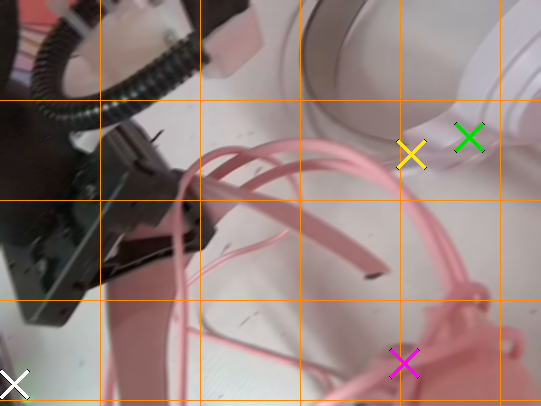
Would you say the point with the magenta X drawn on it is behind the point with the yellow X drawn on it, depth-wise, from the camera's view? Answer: no
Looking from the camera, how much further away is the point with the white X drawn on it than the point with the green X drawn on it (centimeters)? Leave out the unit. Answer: 20.1
